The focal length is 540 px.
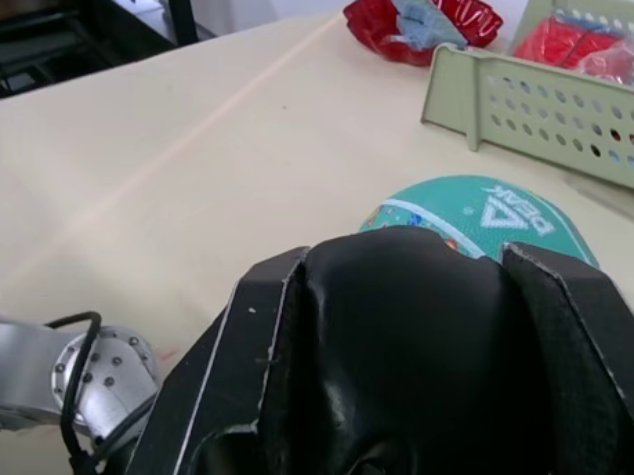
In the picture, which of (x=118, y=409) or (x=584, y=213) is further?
(x=584, y=213)

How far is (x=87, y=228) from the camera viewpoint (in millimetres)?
535

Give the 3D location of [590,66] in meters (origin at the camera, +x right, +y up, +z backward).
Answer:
(0.271, 0.170, -0.511)

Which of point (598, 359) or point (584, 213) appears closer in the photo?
point (598, 359)

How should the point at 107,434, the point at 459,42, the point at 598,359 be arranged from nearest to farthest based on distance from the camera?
the point at 598,359 → the point at 107,434 → the point at 459,42

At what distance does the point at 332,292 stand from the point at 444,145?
555mm

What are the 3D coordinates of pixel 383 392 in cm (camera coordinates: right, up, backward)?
(0.9, -2.0, -7.0)

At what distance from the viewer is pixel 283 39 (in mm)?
831

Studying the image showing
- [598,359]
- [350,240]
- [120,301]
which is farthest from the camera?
[120,301]

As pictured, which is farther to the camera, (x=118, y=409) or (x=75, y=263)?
(x=75, y=263)

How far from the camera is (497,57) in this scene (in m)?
0.528

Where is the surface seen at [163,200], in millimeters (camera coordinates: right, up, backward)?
(-156, 38, -559)

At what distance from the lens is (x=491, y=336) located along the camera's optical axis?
0.245 feet

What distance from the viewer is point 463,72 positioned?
0.559 meters

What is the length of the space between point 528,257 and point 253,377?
1.86 inches

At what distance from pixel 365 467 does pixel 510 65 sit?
0.534m

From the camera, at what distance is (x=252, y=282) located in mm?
77

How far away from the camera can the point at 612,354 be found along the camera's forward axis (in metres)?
0.059

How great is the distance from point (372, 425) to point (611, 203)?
1.768ft

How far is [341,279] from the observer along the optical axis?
8.0 cm

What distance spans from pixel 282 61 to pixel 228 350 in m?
0.762

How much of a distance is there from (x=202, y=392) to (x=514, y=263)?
0.055 metres

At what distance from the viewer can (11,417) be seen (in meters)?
0.320
